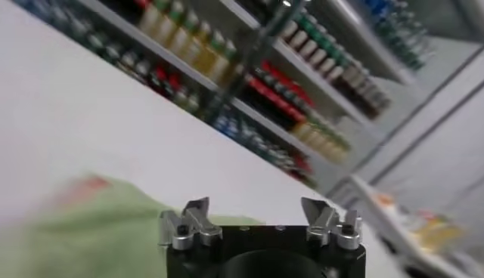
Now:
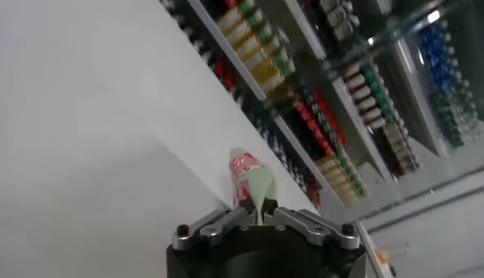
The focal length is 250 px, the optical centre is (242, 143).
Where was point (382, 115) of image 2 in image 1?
[336, 64]
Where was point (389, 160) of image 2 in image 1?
[359, 105]
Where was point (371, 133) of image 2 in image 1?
[332, 84]
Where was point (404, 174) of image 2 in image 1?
[379, 112]
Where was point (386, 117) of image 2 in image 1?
[341, 63]
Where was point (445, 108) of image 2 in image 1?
[393, 35]
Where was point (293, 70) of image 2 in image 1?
[232, 49]
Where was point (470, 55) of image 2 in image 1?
out of view
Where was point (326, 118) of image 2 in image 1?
[283, 84]
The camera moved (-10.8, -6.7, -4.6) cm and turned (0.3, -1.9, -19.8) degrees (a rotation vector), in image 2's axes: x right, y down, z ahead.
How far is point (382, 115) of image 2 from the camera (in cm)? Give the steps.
In image 1: (336, 64)
Lens distortion: small
Corrected for the turn = (336, 64) rotated by (-0.3, 1.9, 19.8) degrees = (367, 103)
Disparity in x = 367 - 382 = -15 px
Pixels from centre = 367 - 242 = 125 px
Depth = (focal length * move right - pixels from centre * move ahead) / disparity = (250 * (-10.8) - 125 * (-4.6)) / (-15) = (-2700 - (-575)) / (-15) = -2125 / (-15) = 141.7 cm
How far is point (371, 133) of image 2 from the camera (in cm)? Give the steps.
In image 1: (332, 84)
Lens distortion: small
Corrected for the turn = (332, 84) rotated by (-0.3, 1.9, 19.8) degrees = (356, 120)
Disparity in x = 356 - 371 = -15 px
Pixels from centre = 356 - 242 = 114 px
Depth = (focal length * move right - pixels from centre * move ahead) / disparity = (250 * (-10.8) - 114 * (-4.6)) / (-15) = (-2700 - (-524.4)) / (-15) = -2175.6 / (-15) = 145.0 cm
